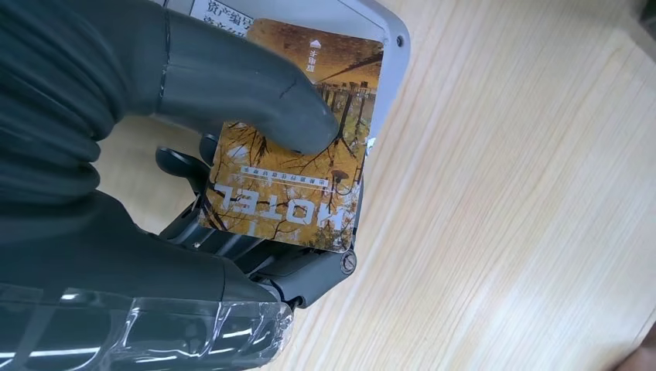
quick check: pixel 305,239 or pixel 523,267 closer to cam?
Answer:
It looks like pixel 305,239 is nearer.
Depth estimate for pixel 559,256, please.
Answer:
Somewhere near 284mm.
Check whether the distance from the camera to pixel 497,34 is below 500mm. Write 1 for yes and 0 for no.
Answer:
1
Tell me by how much pixel 502,335 is farther from the camera than pixel 592,72.
Answer:
Looks like 59mm.
Given 100mm, is pixel 368,269 nearer the camera than that? Write 1 for yes and 0 for no.
Answer:
0
Calculate the distance from pixel 559,256 to pixel 592,72.
Answer:
It comes to 150mm.
